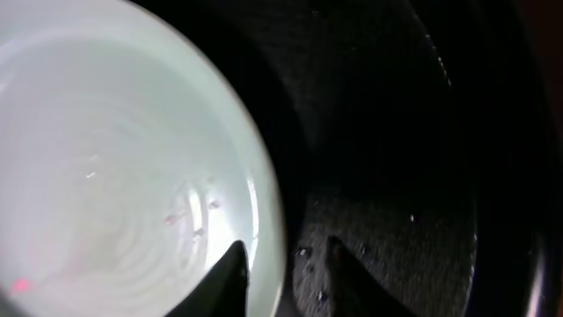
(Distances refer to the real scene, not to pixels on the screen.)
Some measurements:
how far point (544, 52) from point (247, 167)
Straight line: 11.4 cm.

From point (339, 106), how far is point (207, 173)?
That's roughly 6.2 cm.

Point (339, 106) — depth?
I'd say 11.2 cm.

